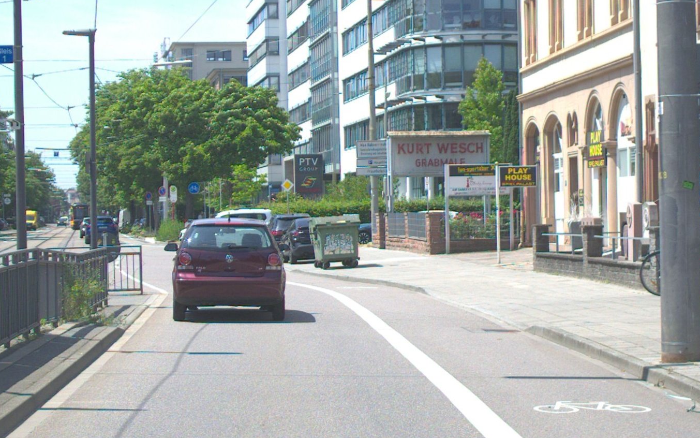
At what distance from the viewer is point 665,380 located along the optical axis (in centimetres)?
1614

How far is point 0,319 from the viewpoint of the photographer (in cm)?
1591

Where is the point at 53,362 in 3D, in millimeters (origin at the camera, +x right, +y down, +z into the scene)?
(-2768, 1328, 16447)

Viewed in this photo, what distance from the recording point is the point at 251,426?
41.8ft

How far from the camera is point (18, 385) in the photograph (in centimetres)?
1436

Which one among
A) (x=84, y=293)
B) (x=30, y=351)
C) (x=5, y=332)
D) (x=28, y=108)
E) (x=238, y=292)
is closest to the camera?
(x=5, y=332)

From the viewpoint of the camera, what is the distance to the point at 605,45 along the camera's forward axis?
47958 mm

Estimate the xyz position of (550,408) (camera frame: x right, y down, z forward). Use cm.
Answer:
(158, 148, 1403)

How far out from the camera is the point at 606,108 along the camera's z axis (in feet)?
158

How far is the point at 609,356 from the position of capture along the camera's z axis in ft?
62.1

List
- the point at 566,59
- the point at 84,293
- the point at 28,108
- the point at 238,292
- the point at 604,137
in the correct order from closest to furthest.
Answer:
the point at 28,108 < the point at 84,293 < the point at 238,292 < the point at 604,137 < the point at 566,59

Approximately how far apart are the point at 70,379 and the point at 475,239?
43340 mm

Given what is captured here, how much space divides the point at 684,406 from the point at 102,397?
4743 millimetres

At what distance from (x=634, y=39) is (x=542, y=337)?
2362 centimetres

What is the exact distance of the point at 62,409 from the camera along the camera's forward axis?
45.0 ft

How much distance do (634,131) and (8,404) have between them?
34112mm

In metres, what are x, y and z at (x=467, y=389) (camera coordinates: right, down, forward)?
(1.03, 1.48, 15.49)

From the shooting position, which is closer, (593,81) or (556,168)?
(593,81)

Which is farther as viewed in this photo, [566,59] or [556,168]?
[556,168]

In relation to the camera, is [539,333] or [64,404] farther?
[539,333]

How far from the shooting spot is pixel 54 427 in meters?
12.6

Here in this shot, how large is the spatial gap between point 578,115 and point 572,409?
38.0 meters

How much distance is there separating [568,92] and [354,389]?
38471 mm
